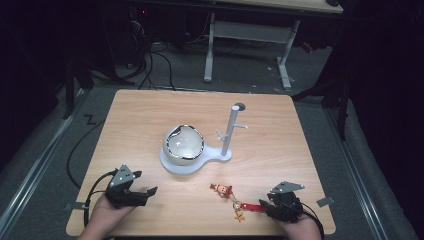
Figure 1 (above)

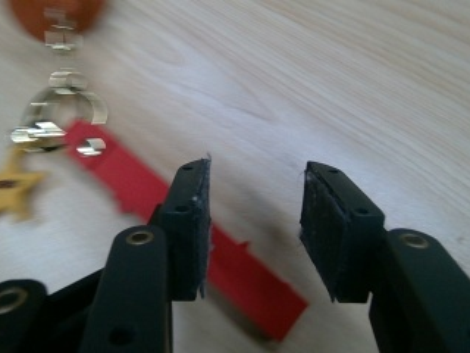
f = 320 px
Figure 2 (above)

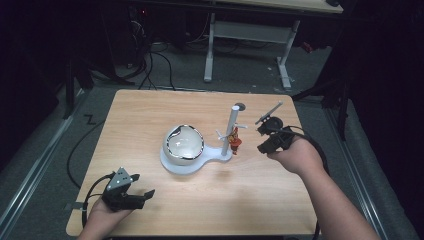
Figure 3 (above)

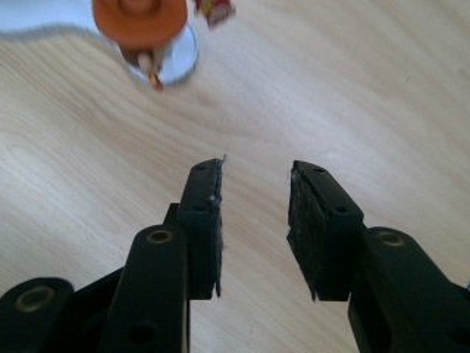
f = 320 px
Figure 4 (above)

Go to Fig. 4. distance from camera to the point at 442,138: 287 millimetres
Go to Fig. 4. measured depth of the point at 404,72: 279 millimetres
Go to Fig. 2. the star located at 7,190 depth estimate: 126 millimetres
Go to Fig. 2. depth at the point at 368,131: 135 millimetres
